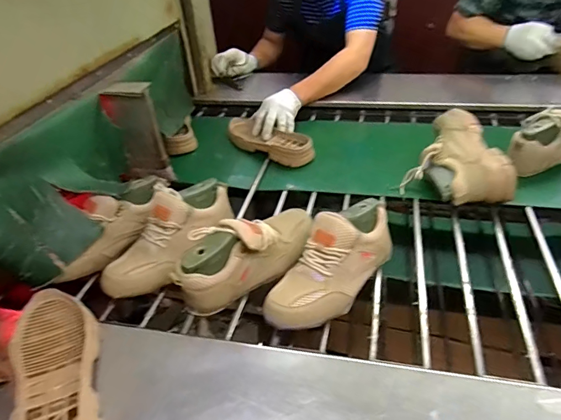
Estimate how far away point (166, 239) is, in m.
0.644
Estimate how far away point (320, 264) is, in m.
0.567
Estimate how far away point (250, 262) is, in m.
0.606
